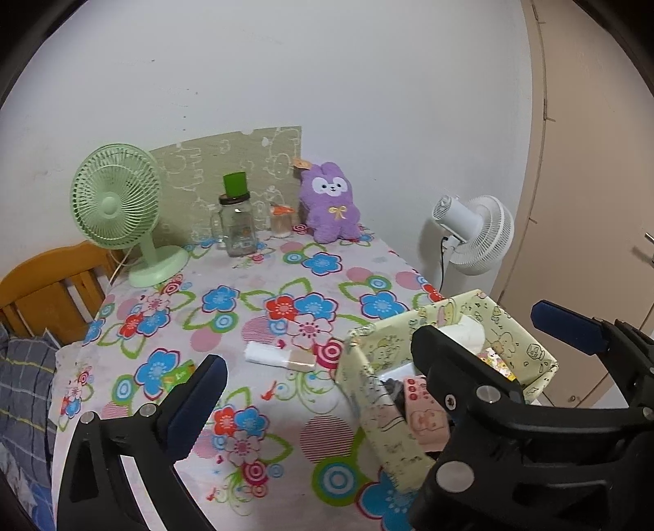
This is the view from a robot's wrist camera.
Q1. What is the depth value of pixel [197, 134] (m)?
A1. 0.487

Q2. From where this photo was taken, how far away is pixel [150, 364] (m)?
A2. 0.302

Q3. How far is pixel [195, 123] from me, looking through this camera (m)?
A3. 0.468

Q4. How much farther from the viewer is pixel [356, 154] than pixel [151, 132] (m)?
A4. 0.232

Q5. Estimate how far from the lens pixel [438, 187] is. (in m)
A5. 0.810

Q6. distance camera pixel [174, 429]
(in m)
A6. 0.063

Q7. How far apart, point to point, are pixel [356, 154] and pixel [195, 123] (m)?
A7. 0.457

